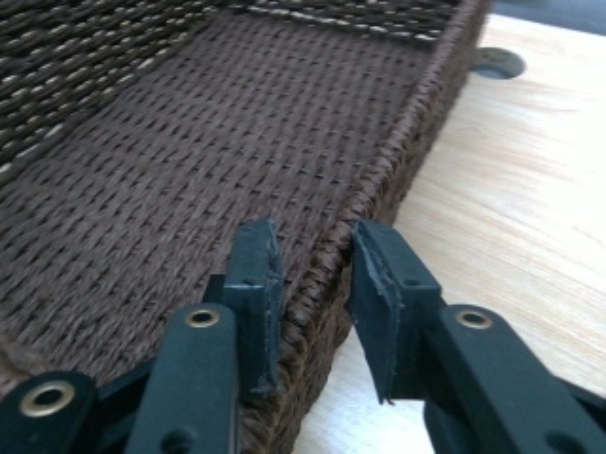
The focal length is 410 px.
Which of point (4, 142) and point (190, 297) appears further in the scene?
point (4, 142)

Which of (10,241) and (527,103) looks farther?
(527,103)

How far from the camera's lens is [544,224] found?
25.8cm

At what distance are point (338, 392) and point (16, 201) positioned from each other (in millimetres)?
234

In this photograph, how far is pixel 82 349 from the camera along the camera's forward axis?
0.650ft

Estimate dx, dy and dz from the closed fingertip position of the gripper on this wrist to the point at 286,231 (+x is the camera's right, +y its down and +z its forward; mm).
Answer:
(-12, -4, 125)

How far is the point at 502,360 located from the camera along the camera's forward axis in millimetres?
62

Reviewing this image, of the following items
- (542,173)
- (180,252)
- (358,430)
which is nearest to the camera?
(358,430)

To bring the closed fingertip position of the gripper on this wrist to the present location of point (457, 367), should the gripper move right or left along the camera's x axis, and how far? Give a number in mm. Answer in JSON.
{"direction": "right", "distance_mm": 21}

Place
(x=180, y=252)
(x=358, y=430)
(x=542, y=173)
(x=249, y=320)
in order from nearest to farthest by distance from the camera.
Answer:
(x=249, y=320) → (x=358, y=430) → (x=180, y=252) → (x=542, y=173)

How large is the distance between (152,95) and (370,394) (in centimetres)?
26.9

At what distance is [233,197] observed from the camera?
0.255 m

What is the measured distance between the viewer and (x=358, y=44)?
1.162ft

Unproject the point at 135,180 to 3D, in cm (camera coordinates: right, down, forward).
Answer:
(-11.1, -3.1, 26.6)

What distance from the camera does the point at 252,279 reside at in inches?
3.09

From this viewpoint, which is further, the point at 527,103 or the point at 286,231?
the point at 527,103

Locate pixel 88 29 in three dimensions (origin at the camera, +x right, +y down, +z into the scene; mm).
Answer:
(-159, -146, 293)

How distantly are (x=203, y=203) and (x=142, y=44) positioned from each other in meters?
0.177

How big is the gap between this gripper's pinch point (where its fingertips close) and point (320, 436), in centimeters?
11.7

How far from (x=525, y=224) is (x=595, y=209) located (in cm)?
4.7

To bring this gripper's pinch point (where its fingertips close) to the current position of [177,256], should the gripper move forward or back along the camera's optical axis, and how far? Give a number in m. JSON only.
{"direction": "forward", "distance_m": 0.117}

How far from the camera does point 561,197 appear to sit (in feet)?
0.889

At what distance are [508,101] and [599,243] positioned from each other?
0.135 meters

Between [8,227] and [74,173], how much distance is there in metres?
0.054

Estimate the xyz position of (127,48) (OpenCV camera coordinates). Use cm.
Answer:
(-14.2, -14.5, 32.5)

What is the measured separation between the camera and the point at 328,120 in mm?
297

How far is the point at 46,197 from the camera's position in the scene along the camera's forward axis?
10.21 inches
